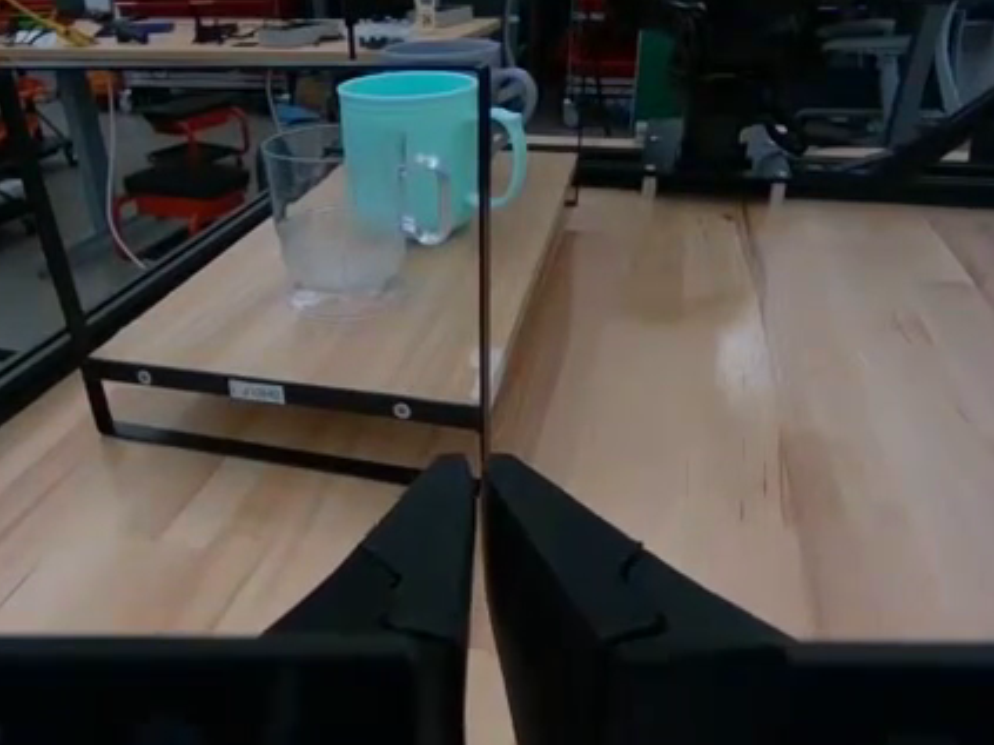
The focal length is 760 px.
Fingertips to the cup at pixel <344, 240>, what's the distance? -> 34.9 cm
